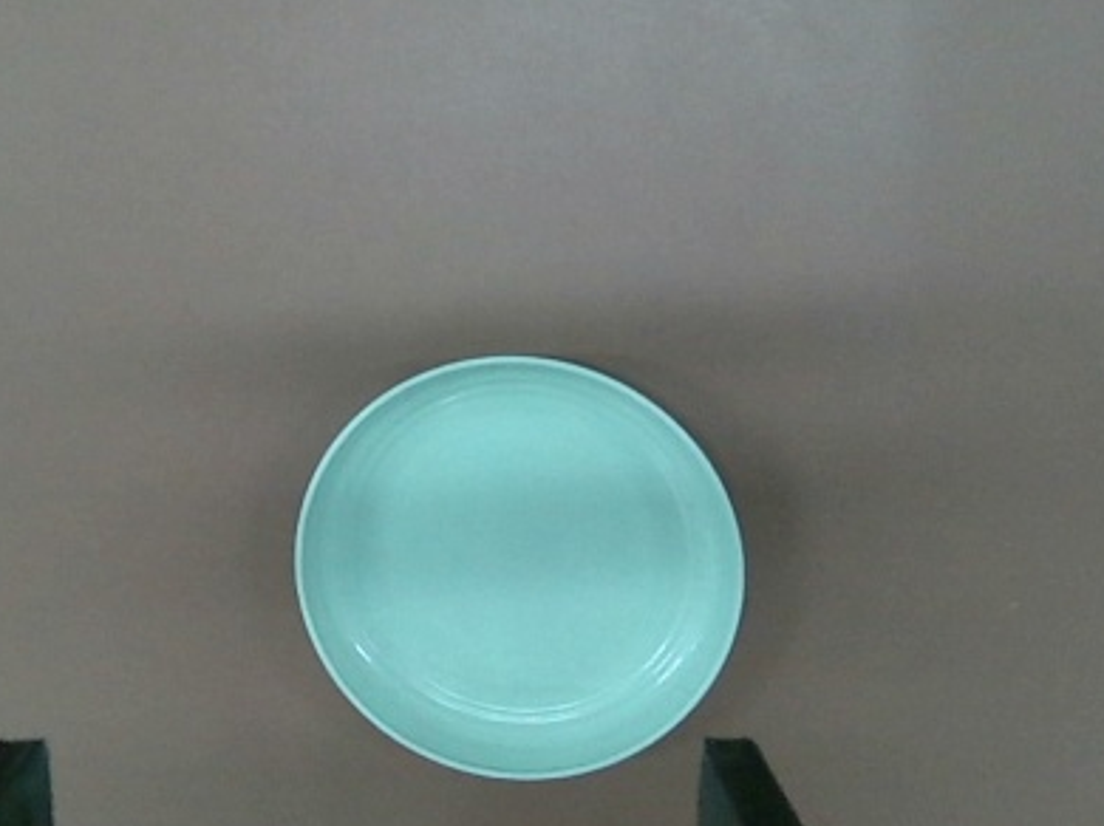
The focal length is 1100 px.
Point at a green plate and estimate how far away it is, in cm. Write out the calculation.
Location: (525, 575)
Endpoints: (298, 567), (743, 567)
Size in the image = 743 - 298 = 445 px
Actual size ≈ 19.6 cm
Distance from the camera = focal length · actual size / size in the image = 1100 · 19.6 / 445 = 48.4 cm
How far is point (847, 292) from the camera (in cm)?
46.7
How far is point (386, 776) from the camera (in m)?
0.534
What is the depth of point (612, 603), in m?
0.498
